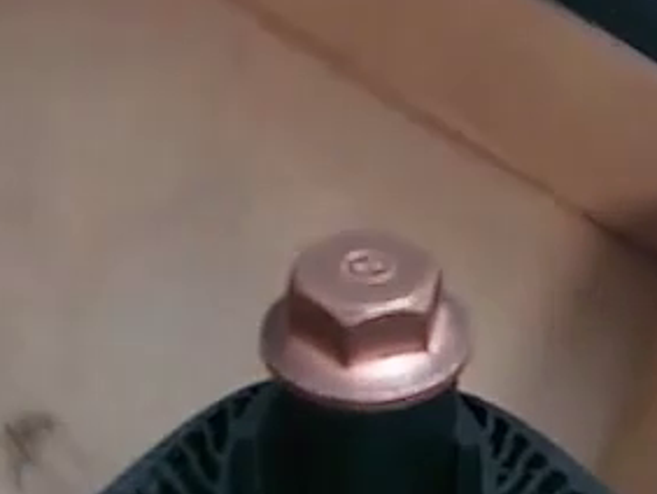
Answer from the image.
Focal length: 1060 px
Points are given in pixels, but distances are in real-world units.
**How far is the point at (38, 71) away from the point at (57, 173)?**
2.6 cm.

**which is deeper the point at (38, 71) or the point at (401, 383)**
The point at (38, 71).

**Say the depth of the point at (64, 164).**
20.5 cm.

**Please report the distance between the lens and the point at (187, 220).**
20.4 cm.

